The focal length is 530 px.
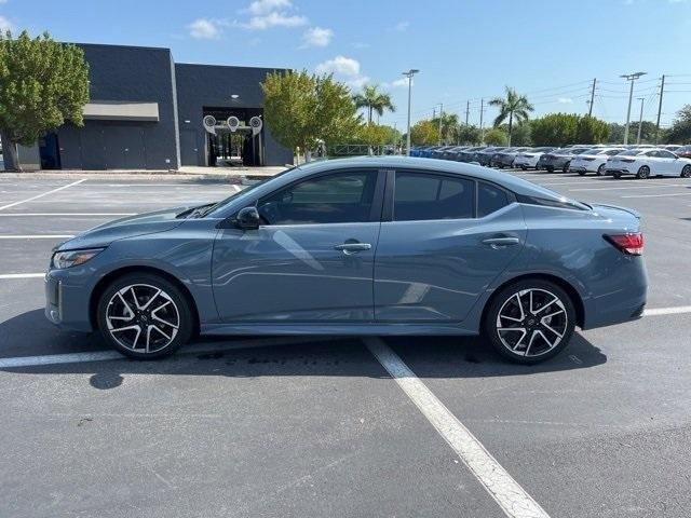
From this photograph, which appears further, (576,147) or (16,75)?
(576,147)

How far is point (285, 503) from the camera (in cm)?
254

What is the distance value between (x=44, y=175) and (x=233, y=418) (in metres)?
25.7

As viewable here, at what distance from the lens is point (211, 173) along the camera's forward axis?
27.9 m

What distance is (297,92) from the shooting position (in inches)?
977

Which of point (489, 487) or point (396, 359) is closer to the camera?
point (489, 487)

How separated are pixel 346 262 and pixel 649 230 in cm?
922

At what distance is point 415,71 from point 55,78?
24514 mm

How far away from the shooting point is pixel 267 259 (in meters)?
3.88

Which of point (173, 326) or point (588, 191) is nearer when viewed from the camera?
point (173, 326)

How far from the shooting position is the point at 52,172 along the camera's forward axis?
26406mm

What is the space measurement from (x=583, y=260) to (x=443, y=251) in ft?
3.58

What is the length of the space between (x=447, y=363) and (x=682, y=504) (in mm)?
1849

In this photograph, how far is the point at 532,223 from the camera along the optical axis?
4023mm

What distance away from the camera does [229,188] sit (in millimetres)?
20734

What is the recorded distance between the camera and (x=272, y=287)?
155 inches

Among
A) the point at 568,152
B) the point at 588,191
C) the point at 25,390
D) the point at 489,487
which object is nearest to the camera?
the point at 489,487

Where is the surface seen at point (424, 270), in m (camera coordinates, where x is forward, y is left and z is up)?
(3.92, -0.59, -0.08)

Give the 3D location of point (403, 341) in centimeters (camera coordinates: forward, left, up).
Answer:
(459, -50, -72)

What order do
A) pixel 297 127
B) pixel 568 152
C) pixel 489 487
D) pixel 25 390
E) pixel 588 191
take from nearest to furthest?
1. pixel 489 487
2. pixel 25 390
3. pixel 588 191
4. pixel 297 127
5. pixel 568 152

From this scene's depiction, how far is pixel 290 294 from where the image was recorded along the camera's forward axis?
3.94 meters

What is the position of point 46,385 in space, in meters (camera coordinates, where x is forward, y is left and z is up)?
(3.67, 2.08, -0.89)

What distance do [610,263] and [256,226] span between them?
272 centimetres
